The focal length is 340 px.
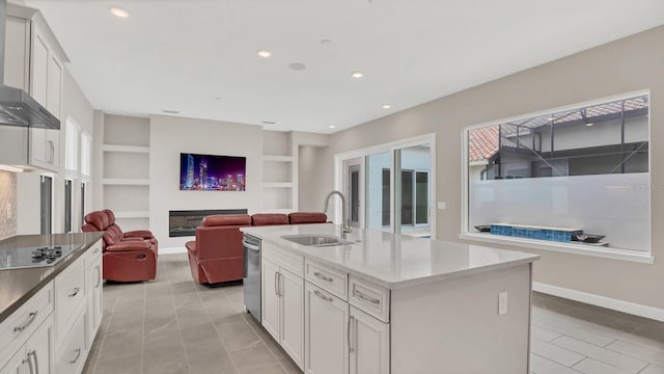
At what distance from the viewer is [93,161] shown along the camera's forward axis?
21.8ft

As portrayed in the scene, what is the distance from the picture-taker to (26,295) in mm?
1238

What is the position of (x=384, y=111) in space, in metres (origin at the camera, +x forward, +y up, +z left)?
(6.78, 1.51, -1.05)

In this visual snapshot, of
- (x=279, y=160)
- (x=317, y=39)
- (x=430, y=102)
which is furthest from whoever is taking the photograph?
(x=279, y=160)

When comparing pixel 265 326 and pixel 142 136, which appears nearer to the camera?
pixel 265 326

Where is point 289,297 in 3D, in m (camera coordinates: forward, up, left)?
(2.45, -0.80, 0.30)

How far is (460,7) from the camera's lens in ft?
9.76

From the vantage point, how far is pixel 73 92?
4.96 metres

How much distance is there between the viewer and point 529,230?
454 cm

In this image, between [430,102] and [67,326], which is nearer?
[67,326]

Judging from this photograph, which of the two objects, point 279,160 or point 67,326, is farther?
point 279,160

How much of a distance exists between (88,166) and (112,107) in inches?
48.2

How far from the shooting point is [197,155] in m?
7.54

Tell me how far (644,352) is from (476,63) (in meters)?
3.33

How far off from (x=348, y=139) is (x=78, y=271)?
22.8 feet

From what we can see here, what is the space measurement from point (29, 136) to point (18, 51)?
566mm

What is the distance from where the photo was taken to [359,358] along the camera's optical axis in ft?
5.45

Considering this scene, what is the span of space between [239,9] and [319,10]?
71 cm

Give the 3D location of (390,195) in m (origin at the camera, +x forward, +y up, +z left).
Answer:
(7.21, -0.19, -1.25)

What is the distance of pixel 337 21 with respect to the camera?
3201mm

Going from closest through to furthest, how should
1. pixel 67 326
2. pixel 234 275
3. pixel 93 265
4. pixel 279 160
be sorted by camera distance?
pixel 67 326 < pixel 93 265 < pixel 234 275 < pixel 279 160

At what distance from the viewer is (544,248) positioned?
4.24 meters

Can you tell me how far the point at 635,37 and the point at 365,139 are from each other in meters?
4.98
